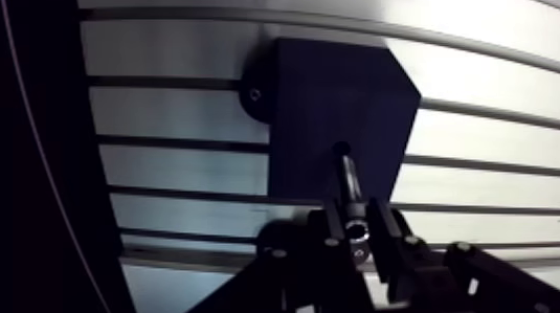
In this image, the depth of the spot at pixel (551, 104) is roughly 27.2 centimeters.
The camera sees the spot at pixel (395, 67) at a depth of 22.5 centimeters.
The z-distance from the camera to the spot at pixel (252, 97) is 25.8 centimeters.
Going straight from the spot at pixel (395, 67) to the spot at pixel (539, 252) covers 32.2 centimeters.
